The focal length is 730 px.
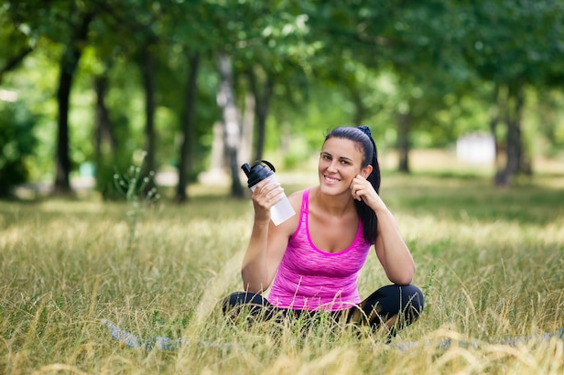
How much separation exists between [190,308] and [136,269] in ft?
4.38

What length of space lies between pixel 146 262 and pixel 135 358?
7.43ft

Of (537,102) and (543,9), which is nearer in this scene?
(543,9)

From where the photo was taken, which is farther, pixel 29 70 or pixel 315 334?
pixel 29 70

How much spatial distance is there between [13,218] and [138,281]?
4.18 m

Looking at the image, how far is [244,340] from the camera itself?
3582mm

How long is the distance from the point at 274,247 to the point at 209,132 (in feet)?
111

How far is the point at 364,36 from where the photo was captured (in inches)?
538

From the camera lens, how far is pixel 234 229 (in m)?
8.01

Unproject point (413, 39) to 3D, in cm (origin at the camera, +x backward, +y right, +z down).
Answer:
(-1280, 230, -259)

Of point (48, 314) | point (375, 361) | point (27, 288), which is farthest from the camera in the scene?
point (27, 288)

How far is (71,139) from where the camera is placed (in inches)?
1482

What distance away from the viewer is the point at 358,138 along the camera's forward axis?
3806mm

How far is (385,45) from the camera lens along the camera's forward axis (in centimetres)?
1411

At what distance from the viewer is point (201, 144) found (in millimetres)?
40999

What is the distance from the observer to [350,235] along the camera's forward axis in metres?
4.03

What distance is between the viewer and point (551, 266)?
569 centimetres

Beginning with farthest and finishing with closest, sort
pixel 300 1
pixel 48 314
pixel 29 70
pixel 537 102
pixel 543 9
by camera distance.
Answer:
pixel 537 102
pixel 29 70
pixel 543 9
pixel 300 1
pixel 48 314

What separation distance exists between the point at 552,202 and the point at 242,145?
12689mm

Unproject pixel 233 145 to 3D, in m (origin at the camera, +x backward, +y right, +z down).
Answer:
(-16.09, -1.06, -0.92)

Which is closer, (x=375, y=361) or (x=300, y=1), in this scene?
(x=375, y=361)

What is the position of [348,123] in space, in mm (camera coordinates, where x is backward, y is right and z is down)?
(-42262, 3834, -3728)

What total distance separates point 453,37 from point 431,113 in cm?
2378
